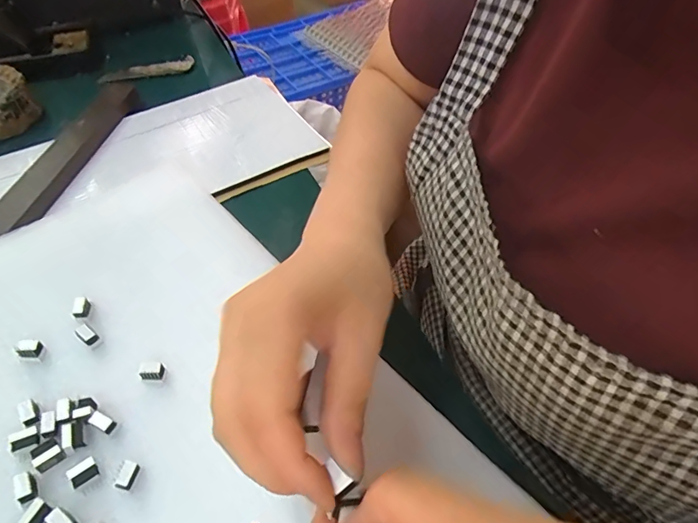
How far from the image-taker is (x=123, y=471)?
8.18 inches

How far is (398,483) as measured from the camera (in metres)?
0.15

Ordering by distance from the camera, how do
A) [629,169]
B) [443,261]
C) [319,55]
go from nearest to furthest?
[629,169] < [443,261] < [319,55]

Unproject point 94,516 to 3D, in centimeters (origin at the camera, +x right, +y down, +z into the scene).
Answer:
(-11.8, 11.8, 20.4)

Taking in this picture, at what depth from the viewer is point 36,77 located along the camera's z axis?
456mm

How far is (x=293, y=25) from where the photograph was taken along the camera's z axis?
50.15 inches

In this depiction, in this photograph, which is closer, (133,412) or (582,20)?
(582,20)

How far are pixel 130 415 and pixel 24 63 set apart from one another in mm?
419

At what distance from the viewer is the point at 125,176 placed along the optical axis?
363 mm

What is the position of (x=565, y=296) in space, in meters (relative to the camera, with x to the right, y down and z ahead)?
(0.085, 0.014, 0.186)

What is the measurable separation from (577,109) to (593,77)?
1.2cm

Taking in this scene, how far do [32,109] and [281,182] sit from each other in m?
0.26

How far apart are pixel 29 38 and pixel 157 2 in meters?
0.16

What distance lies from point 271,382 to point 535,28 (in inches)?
7.29

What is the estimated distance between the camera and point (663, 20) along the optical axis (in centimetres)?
15.5

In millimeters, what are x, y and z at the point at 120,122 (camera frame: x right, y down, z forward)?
(-215, -130, 416)

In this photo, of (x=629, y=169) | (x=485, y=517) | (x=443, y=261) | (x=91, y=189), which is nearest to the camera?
(x=485, y=517)

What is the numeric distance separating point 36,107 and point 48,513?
38.9cm

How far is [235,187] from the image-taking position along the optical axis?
37.2 cm

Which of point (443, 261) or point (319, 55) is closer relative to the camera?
point (443, 261)

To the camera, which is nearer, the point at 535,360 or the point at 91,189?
the point at 535,360

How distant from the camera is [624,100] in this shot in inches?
6.56

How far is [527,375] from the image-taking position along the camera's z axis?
183mm
